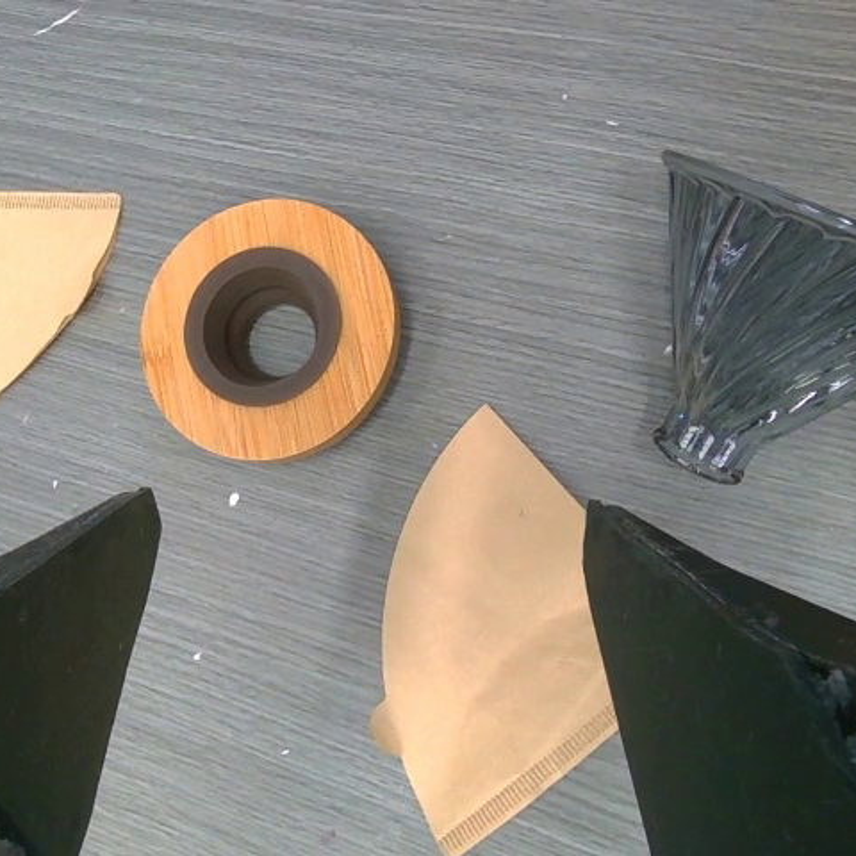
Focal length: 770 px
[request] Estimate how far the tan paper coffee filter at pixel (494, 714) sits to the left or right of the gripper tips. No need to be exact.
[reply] For the tan paper coffee filter at pixel (494, 714): 4cm right.
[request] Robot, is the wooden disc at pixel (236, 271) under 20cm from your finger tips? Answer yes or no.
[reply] yes
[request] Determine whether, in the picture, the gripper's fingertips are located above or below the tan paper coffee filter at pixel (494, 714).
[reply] In the picture, the gripper's fingertips are above the tan paper coffee filter at pixel (494, 714).
